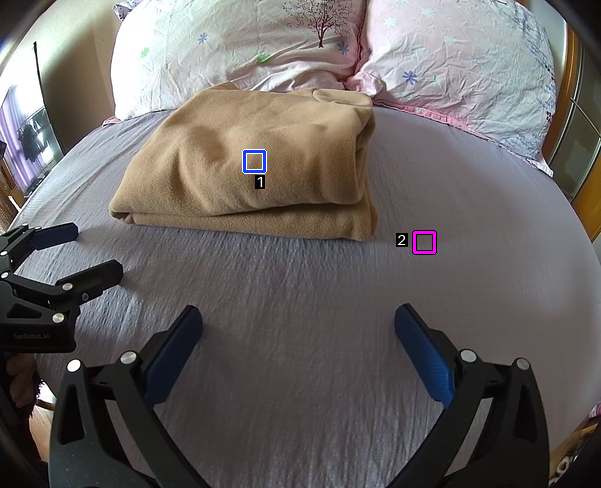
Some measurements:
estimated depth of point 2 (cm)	14.7
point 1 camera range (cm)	10.9
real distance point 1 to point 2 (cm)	12.4
